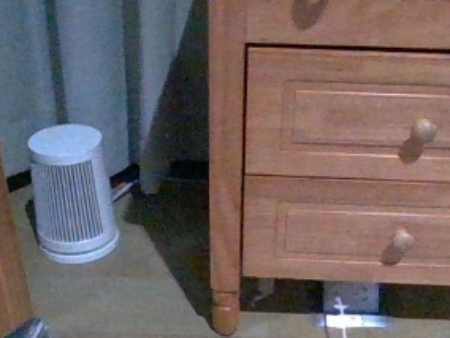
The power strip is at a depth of 90.3 cm.
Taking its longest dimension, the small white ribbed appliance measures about 22.2 cm.
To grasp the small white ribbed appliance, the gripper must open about 11.7 cm.
